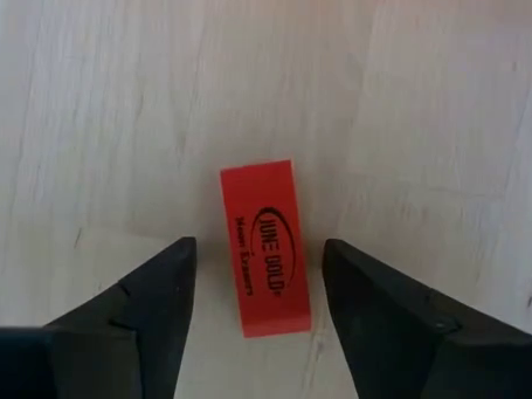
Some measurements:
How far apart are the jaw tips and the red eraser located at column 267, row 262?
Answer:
1.0 centimeters
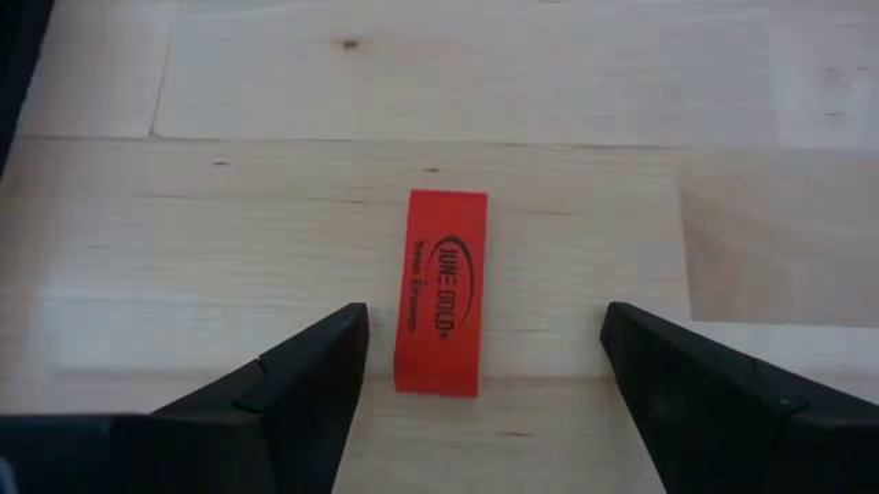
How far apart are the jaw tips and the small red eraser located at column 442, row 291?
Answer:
1.5 centimeters
